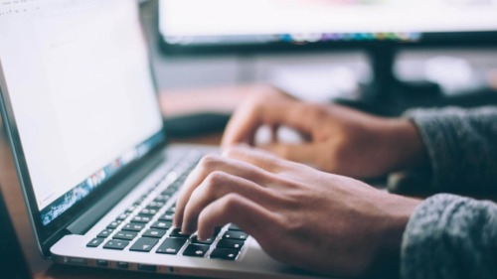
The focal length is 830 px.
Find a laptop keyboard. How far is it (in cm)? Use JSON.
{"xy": [160, 228], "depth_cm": 61.1}
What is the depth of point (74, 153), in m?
0.64
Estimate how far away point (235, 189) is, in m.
0.57
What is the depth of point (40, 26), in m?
0.62
